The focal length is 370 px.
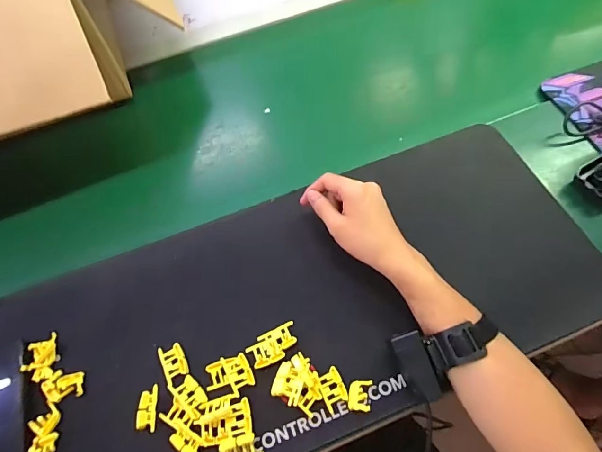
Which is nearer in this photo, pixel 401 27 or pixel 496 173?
pixel 496 173

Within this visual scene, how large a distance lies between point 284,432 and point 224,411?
2.66 inches

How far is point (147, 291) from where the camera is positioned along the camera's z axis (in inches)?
18.98

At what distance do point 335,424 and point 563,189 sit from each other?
1.418 ft

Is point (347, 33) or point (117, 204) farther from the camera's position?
point (347, 33)

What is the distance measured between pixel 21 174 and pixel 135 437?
792 mm

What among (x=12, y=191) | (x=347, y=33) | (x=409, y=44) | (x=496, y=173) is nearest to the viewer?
(x=496, y=173)

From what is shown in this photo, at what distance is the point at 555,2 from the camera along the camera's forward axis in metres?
0.946

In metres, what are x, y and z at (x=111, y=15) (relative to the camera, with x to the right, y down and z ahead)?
(-0.385, -0.428, 0.762)

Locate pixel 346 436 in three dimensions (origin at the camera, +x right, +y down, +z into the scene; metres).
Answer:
(0.049, 0.224, 0.397)

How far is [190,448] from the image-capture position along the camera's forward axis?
1.260 feet

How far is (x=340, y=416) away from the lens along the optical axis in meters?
0.399

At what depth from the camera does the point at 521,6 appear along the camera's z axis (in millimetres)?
993

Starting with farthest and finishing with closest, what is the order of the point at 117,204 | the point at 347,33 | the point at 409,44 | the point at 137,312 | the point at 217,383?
the point at 409,44, the point at 347,33, the point at 117,204, the point at 137,312, the point at 217,383

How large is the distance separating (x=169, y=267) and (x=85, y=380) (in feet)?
0.510

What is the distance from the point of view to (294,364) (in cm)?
40.8

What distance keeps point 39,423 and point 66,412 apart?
0.083ft

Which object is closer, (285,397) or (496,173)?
(285,397)

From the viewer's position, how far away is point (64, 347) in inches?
17.57

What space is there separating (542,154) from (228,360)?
51.7 cm

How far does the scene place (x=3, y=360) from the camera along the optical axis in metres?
0.453

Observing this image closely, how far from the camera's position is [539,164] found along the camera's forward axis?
53.7 centimetres

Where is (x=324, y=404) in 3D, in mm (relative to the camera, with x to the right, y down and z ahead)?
(26, 193, 403)
